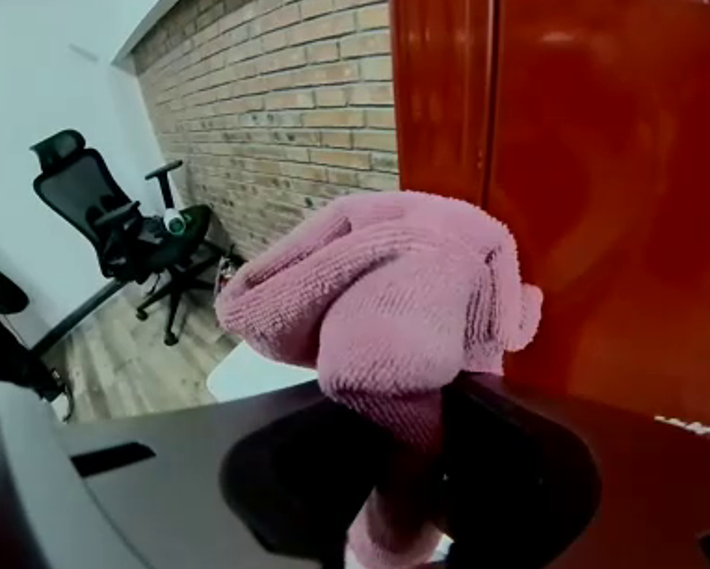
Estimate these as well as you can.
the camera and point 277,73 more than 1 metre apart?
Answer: No
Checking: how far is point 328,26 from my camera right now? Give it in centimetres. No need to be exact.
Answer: 51
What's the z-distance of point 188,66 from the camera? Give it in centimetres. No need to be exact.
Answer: 94
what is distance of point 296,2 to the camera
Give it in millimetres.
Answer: 512
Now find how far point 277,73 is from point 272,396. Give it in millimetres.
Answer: 914
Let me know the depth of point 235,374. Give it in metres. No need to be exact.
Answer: 0.37
